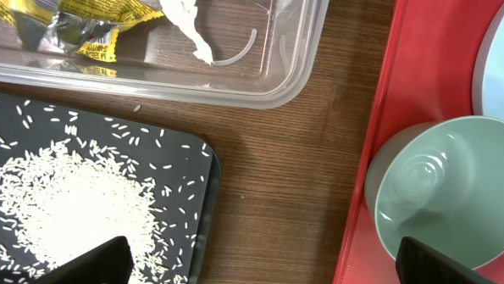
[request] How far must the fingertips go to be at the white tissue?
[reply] 16.2cm
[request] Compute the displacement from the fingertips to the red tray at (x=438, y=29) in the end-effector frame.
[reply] right: 13.0cm, up: 6.6cm, forward: 15.6cm
